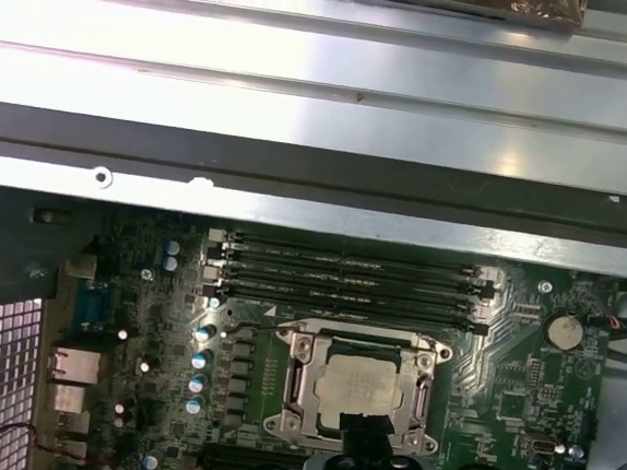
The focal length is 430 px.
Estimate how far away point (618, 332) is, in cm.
26.4
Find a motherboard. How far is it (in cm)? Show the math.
Position in the image: (222, 344)
Edges: (55, 359), (593, 434)
Size in pixels = √((593 - 55)² + (434 - 359)²) = 543 px
True size ≈ 30.5 cm
Depth = focal length · true size / size in pixels = 430 · 30.5 / 543 = 24.2 cm
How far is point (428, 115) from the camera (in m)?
0.27
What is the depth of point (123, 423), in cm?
24.5
